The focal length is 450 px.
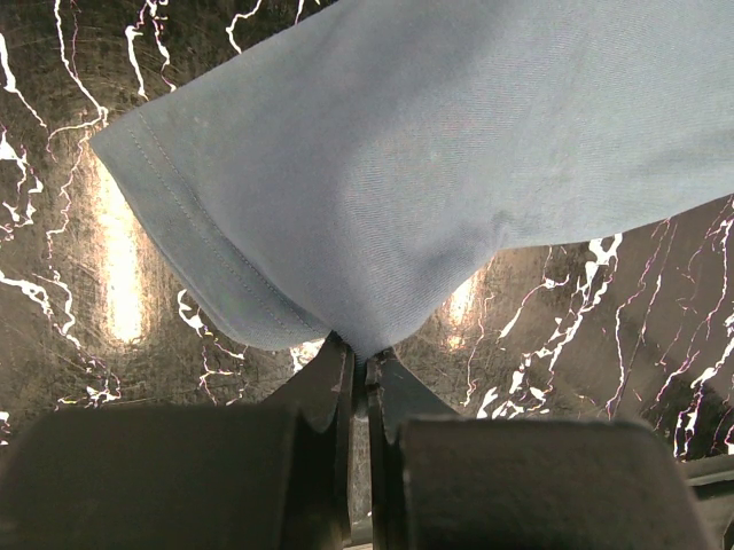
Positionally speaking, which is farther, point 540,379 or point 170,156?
point 540,379

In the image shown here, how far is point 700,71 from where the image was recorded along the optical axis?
0.198 m

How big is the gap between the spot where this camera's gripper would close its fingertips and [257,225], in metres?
0.054

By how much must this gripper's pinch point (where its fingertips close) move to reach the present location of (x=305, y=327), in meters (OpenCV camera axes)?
(-0.022, -0.001, 0.018)

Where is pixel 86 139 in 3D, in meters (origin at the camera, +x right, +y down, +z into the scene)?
(-0.101, -0.050, 0.158)

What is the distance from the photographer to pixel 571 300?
25.0 cm

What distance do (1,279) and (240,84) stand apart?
4.50 inches

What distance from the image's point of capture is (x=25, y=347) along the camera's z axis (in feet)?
0.573

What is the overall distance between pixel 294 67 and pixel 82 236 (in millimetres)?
102

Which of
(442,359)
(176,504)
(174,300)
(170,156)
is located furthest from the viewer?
(442,359)

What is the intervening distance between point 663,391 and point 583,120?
0.702 feet

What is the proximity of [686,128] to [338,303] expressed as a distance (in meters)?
0.184

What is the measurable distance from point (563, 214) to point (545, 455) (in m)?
0.198

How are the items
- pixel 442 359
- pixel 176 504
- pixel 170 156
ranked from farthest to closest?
pixel 442 359 → pixel 170 156 → pixel 176 504

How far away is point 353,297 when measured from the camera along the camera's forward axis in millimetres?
150

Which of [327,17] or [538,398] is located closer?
[327,17]

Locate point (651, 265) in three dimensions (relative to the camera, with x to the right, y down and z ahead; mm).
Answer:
(166, -8, 260)

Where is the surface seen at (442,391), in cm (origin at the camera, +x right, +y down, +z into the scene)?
(1.5, 2.3, 9.0)

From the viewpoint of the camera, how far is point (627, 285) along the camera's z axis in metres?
0.259

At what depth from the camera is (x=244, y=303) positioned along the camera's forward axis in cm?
16.7

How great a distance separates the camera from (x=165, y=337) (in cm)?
19.0

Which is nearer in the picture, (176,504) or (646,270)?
(176,504)

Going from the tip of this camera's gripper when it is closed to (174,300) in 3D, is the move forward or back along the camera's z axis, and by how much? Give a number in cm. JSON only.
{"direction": "forward", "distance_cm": 3.6}

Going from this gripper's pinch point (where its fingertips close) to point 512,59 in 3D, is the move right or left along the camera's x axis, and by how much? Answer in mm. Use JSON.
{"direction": "right", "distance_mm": 56}

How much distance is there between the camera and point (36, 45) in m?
0.145

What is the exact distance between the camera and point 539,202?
20.0 cm

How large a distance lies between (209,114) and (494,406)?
21.2 centimetres
